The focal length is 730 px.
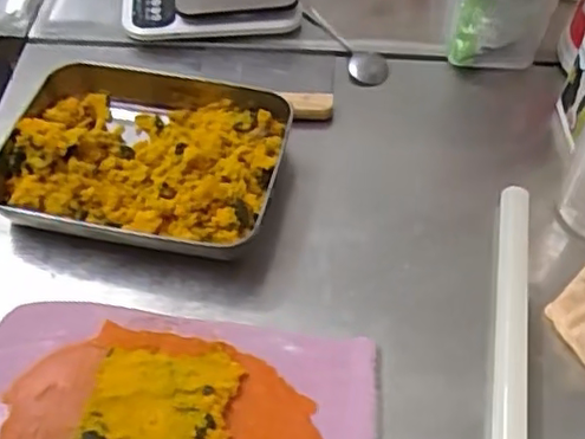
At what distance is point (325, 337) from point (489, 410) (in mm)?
145

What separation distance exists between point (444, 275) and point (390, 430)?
0.159 metres

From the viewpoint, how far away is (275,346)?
0.610 meters

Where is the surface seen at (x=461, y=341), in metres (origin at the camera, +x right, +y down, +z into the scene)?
(0.144, 0.104, 0.617)

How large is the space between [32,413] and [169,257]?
173mm

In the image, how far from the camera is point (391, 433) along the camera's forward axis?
56.2 centimetres

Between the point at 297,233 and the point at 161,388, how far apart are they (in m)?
0.193

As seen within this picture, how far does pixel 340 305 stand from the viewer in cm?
63.7

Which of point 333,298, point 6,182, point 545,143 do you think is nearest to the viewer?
point 333,298

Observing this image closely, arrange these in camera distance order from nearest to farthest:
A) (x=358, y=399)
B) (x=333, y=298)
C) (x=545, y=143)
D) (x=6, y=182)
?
(x=358, y=399)
(x=333, y=298)
(x=6, y=182)
(x=545, y=143)

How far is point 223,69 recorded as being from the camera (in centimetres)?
84.3

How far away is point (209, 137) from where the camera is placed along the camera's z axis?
699 mm

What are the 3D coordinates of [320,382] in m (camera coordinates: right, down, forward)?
(0.023, 0.132, 0.590)

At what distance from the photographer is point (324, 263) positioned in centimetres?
65.9

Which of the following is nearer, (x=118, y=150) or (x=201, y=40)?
(x=118, y=150)

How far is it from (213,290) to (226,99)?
0.688 ft

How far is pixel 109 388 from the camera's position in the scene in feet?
1.862

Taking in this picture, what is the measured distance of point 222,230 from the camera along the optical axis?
64.7 cm

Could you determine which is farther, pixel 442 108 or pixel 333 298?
pixel 442 108

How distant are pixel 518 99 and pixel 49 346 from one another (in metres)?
0.555

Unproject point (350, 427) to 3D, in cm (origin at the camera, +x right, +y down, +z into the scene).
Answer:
(4.5, 16.0, 56.1)

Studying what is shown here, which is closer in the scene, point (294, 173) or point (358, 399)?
point (358, 399)

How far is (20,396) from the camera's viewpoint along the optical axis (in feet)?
1.894
